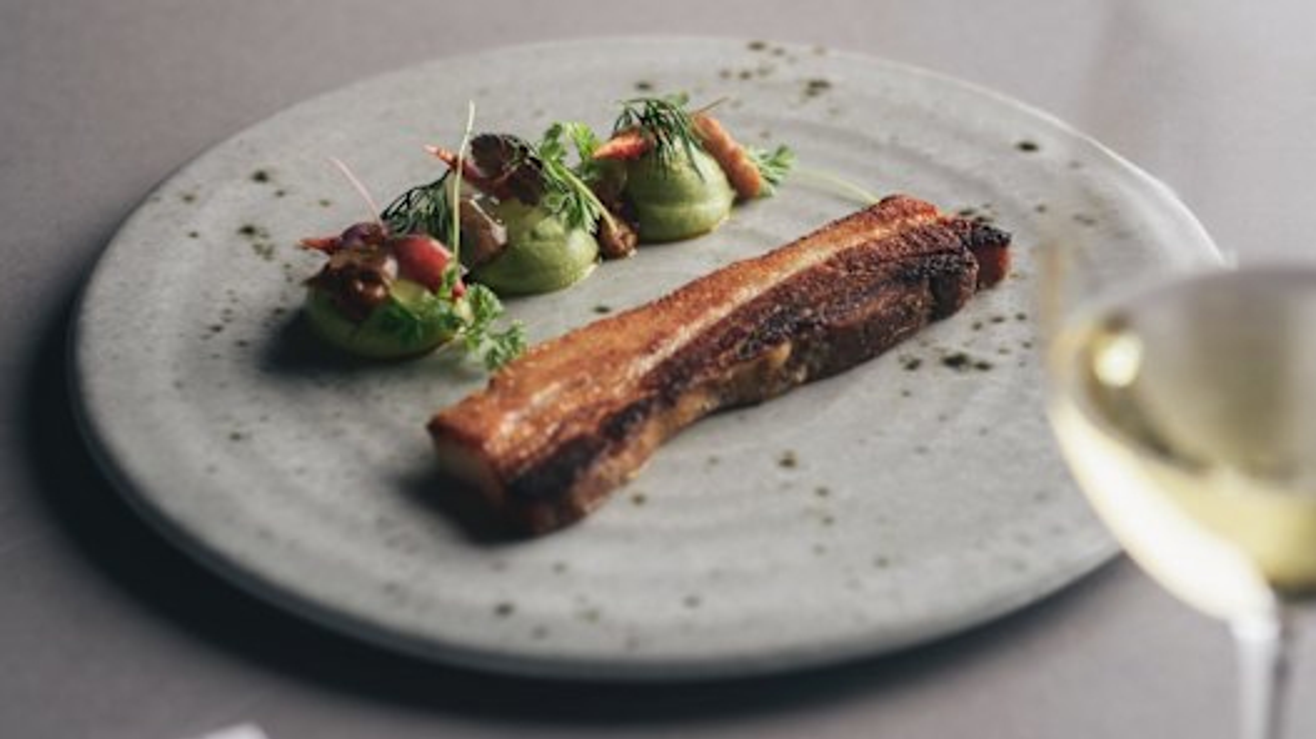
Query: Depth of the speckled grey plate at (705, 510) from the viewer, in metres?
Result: 0.676 metres
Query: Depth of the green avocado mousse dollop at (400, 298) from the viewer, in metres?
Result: 0.739 metres
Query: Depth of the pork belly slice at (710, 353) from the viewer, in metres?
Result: 0.715 metres
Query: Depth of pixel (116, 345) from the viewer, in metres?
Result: 0.732 metres
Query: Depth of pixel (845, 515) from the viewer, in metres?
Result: 0.673 metres
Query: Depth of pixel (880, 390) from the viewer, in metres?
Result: 0.722 metres
